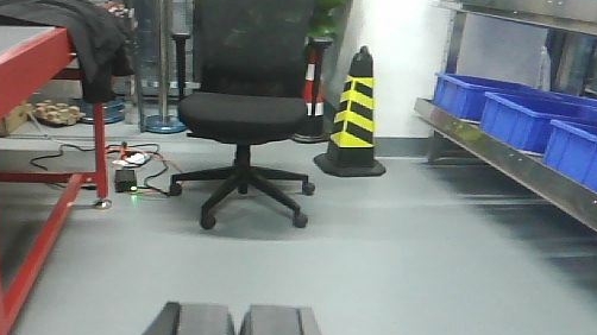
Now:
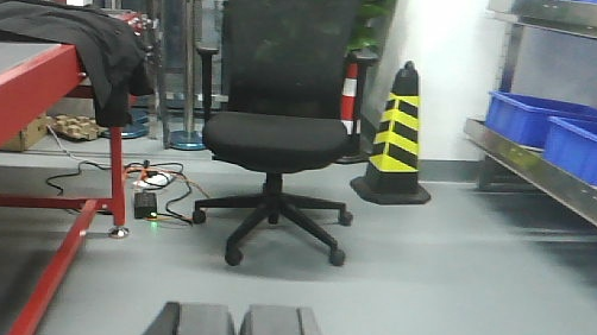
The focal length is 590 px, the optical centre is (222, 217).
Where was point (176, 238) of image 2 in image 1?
[155, 208]
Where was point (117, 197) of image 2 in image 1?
[100, 171]
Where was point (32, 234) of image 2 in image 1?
[23, 207]
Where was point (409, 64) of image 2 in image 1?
[364, 49]
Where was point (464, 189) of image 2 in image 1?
[416, 163]
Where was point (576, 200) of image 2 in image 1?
[505, 163]
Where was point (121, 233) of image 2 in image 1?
[105, 204]
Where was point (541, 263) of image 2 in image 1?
[480, 222]
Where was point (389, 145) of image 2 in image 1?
[347, 123]
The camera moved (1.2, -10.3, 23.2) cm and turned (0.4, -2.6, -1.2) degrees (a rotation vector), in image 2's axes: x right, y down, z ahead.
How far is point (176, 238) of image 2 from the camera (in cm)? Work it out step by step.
Match in image 1: (155, 208)
Lens distortion: small
With the camera's turn undone = (155, 208) rotated by (-0.4, 2.6, 1.2) degrees = (182, 211)
Shift in y = 211 − 238 = -27 px
Pixels from centre = 211 − 217 = -6 px
Depth = (focal length × move down − pixels from centre × move ahead) / shift = (590 × (-10.3) − (-6) × 23.2) / (-27) = (-6077 − (-139.2)) / (-27) = -5937.8 / (-27) = 219.9 cm
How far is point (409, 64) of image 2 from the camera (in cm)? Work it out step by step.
Match in image 1: (364, 49)
Lens distortion: small
With the camera's turn undone = (364, 49) rotated by (-0.4, 2.6, 1.2) degrees = (396, 55)
Shift in x = 396 − 409 = -13 px
Pixels from centre = 396 − 222 = 174 px
Depth = (focal length × move right − pixels from centre × move ahead) / shift = (590 × 1.2 − 174 × 23.2) / (-13) = (708 − 4036.8) / (-13) = -3328.8 / (-13) = 256.1 cm
